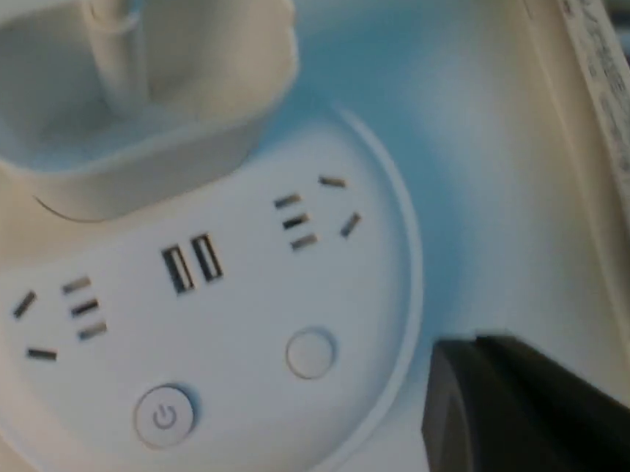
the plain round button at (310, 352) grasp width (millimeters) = 14
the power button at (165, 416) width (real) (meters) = 0.016
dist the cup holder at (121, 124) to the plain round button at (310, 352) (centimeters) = 8.7
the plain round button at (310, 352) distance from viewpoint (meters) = 0.193
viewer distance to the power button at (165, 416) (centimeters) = 18.7
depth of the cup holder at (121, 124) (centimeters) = 19.7
